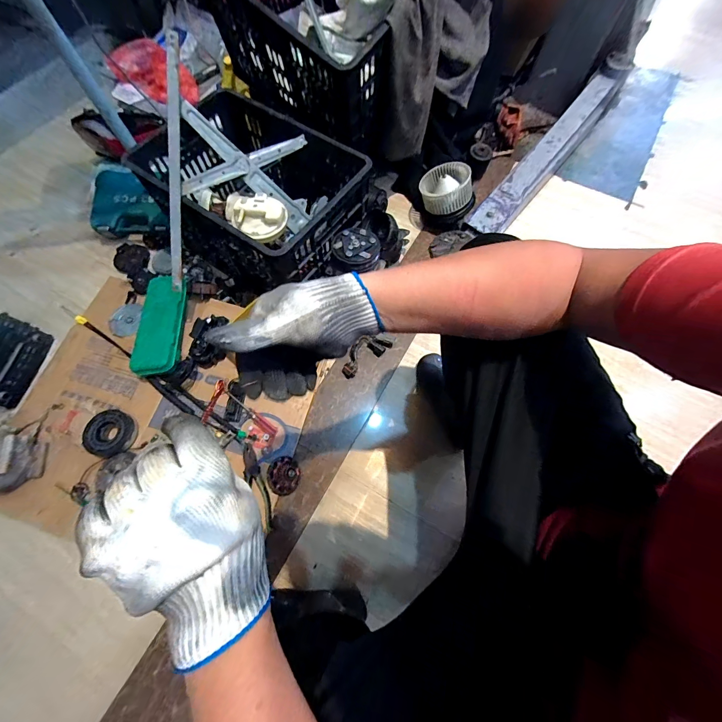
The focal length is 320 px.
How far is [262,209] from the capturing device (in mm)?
693

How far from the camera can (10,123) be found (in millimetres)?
1195

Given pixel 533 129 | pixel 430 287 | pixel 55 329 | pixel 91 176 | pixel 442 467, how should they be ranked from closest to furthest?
1. pixel 430 287
2. pixel 442 467
3. pixel 55 329
4. pixel 91 176
5. pixel 533 129

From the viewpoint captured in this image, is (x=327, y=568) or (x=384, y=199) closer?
(x=327, y=568)

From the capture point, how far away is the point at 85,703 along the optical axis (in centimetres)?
66.7

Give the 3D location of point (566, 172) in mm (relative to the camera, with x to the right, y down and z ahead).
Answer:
(741, -682, 1156)

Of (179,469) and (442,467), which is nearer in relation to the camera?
(179,469)

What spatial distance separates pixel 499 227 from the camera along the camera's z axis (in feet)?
3.057

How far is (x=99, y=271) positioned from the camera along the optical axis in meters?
0.957

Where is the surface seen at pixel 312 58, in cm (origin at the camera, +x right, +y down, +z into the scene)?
(-10.5, -65.3, 69.2)

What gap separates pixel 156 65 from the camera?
103.6 centimetres

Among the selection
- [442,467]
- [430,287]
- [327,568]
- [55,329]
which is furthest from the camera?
[55,329]

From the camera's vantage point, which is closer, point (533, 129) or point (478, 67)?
point (478, 67)

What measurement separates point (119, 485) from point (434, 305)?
274mm

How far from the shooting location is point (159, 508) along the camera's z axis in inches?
7.62

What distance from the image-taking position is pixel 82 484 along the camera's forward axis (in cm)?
73.9

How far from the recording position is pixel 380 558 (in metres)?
0.678

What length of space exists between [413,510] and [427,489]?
5.5cm

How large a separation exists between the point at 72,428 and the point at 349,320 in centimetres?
88.8

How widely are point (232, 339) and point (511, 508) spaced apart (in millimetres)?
332

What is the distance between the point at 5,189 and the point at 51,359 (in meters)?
0.765

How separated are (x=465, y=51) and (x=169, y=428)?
126.6cm

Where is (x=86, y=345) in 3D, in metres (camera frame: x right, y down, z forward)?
(-0.736, -0.042, 0.860)
